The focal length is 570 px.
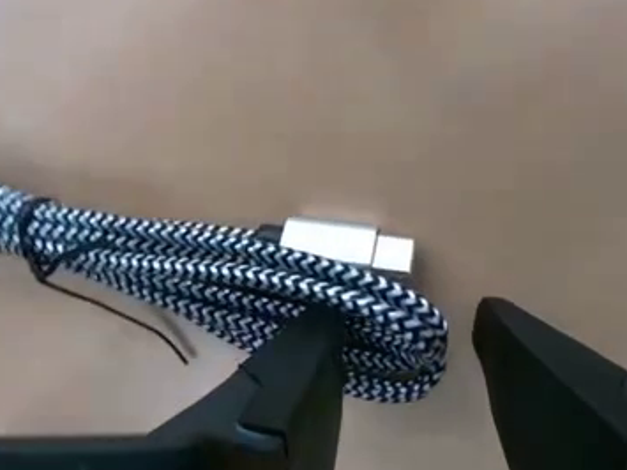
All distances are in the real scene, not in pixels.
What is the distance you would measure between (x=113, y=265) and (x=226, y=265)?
2.1 cm

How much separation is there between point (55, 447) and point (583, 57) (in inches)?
3.23

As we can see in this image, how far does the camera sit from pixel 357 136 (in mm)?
94

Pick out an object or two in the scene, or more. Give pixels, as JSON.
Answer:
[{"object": "silvery grey cable", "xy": [161, 251]}]

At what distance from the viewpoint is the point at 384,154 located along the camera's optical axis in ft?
0.308

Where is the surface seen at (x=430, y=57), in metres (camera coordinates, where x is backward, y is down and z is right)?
(-0.088, -0.028, 0.018)

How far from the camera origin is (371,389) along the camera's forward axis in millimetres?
104

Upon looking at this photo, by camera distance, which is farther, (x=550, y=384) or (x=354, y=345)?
(x=354, y=345)

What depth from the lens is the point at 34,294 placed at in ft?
0.383

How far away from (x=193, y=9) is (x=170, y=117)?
1.8 centimetres

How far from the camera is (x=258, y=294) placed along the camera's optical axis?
0.100 meters

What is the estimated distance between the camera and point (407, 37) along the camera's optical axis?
88 millimetres

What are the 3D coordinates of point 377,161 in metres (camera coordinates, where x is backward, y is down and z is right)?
(-0.094, -0.012, 0.011)

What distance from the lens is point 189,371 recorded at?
0.113m

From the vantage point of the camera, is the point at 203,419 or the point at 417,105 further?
the point at 417,105

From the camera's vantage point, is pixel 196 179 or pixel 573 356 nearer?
pixel 573 356

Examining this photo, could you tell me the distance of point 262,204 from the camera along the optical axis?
0.100 m

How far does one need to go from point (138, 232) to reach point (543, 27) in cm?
7.5
